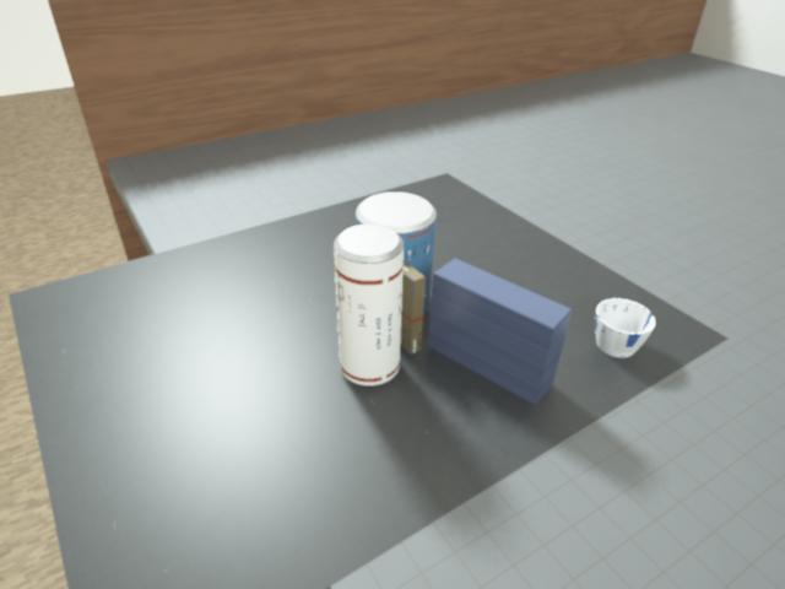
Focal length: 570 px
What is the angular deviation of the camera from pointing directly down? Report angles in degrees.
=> Around 54°.
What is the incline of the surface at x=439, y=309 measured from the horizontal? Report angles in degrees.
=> Around 90°.
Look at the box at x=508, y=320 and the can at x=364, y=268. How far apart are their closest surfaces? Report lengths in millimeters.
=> Around 35 millimeters.
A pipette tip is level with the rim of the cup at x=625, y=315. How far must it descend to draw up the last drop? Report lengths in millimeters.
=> Around 34 millimeters.
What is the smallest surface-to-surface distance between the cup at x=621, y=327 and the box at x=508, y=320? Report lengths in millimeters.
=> Around 65 millimeters.
